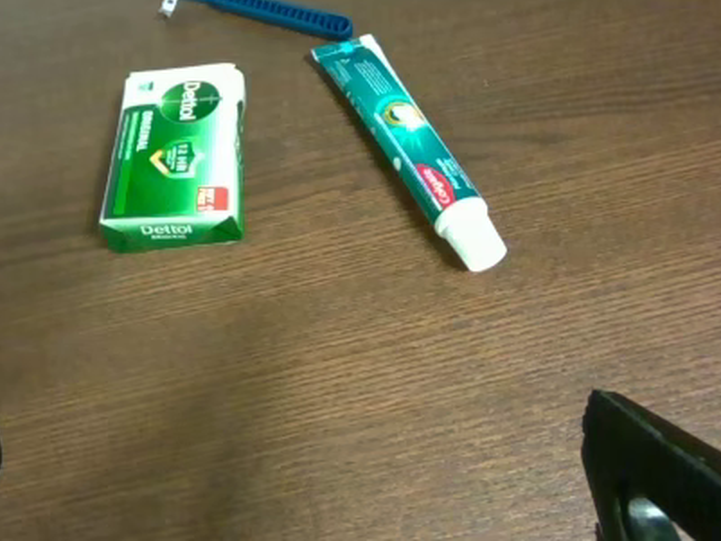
Q: The green packet at (175,166) is not as close as the toothpaste tube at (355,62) to which side edge of the photo, right or left?
A: Right
Q: If the green packet at (175,166) is dragged toward the toothpaste tube, which side of the green packet at (175,166) leads, left or right?
A: Right
